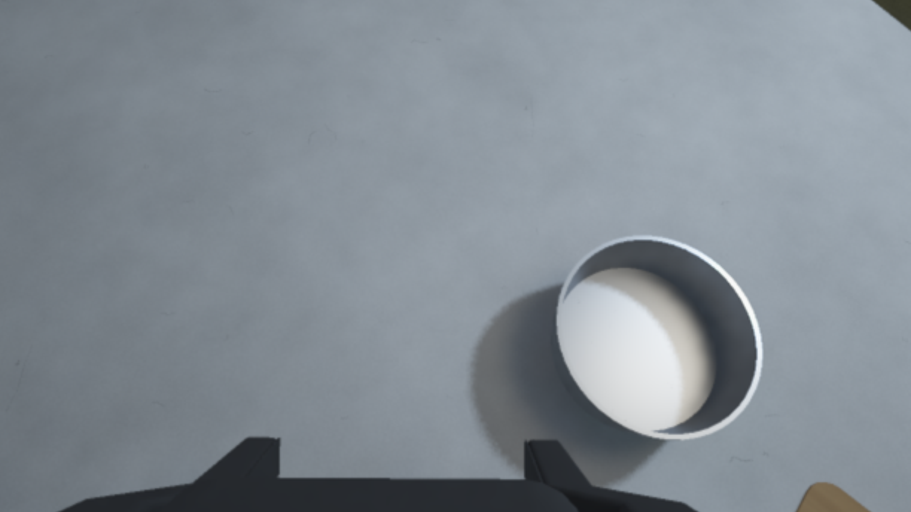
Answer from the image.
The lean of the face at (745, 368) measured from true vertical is 5 degrees.
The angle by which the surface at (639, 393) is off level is 0 degrees.
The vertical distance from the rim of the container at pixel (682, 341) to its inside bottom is 0.022 metres.
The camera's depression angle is 68 degrees.
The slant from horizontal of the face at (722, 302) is 83 degrees.
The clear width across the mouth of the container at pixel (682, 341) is 0.067 metres.
